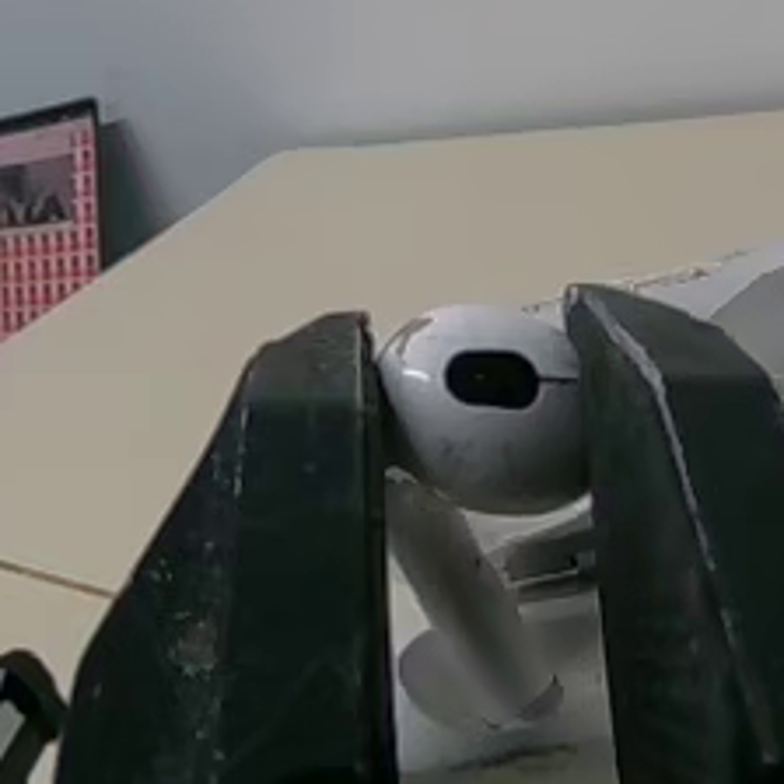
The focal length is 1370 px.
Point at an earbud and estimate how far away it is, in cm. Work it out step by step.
Position in the image: (481, 379)
Edges: (481, 306), (481, 509)
Size in pixels = 509 - 306 = 203 px
Actual size ≈ 1.4 cm
Depth = focal length · actual size / size in pixels = 1370 · 1.4 / 203 = 9.4 cm
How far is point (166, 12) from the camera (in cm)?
90.6
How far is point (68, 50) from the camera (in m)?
0.984
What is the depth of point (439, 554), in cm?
10.1
